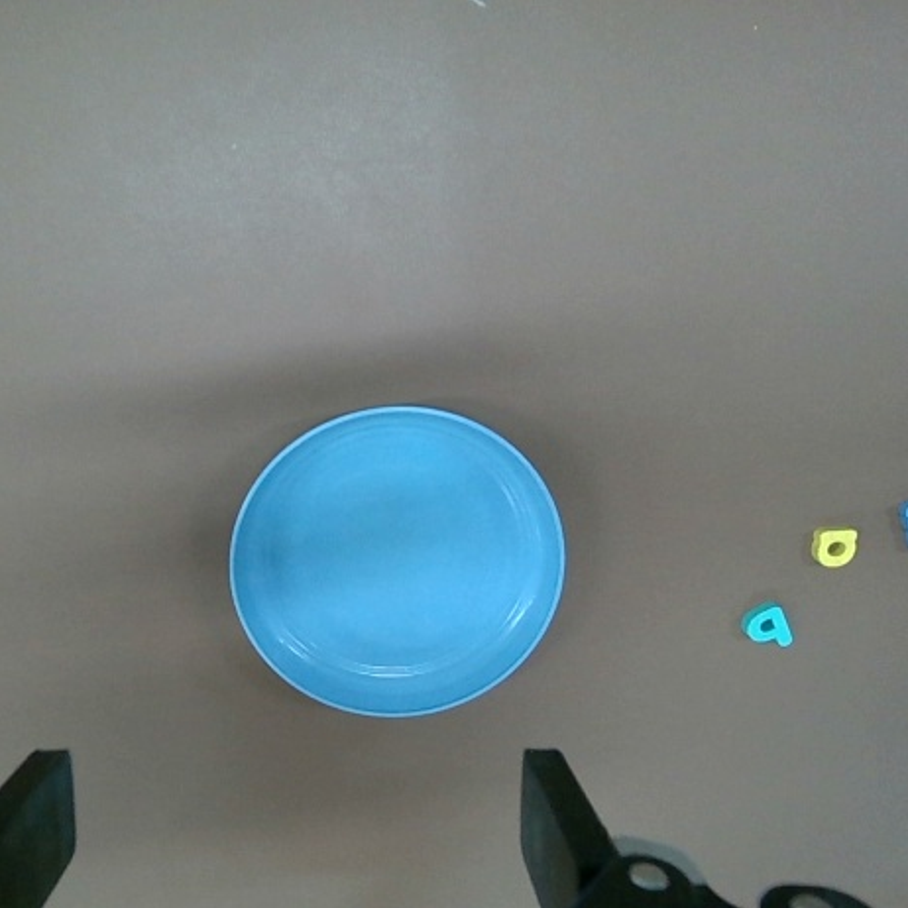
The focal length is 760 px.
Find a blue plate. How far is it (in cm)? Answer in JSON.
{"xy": [396, 563], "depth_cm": 46.8}
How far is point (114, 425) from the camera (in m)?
0.444
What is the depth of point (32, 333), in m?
0.429
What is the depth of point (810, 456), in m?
0.465
